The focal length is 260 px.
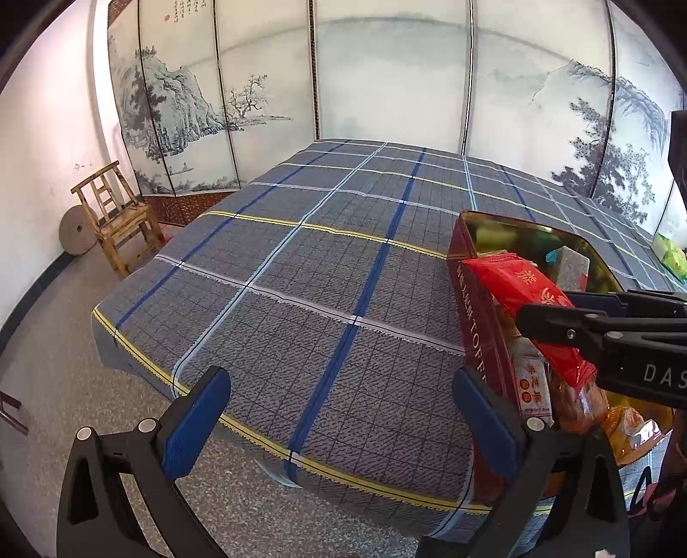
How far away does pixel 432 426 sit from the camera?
0.135 meters

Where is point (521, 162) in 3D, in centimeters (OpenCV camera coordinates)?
(56.6, -40.7, 61.5)

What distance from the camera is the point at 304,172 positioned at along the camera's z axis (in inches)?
17.40

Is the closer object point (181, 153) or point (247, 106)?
point (247, 106)

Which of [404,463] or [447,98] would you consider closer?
[404,463]

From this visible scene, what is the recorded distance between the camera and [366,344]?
0.179m

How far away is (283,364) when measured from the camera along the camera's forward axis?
0.551 feet

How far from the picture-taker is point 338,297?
0.699 ft

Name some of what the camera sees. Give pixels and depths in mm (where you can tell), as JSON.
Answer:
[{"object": "green packet", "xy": [672, 258]}, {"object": "wooden chair", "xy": [116, 215]}, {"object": "grey-blue plaid cloth", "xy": [301, 279], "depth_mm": 229}, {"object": "round stone", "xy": [77, 230]}, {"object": "tin", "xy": [477, 326], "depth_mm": 154}]

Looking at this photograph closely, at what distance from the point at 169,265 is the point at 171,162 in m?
1.348

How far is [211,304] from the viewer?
0.210 m

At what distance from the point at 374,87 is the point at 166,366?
2.841 feet

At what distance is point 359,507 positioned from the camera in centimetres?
11.8

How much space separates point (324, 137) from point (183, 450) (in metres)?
0.954

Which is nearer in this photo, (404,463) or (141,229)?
(404,463)

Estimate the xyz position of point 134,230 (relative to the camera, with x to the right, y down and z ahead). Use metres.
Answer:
(-1.333, -0.394, 1.277)

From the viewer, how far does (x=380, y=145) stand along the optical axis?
59.7 cm

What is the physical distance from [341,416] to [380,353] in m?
0.052
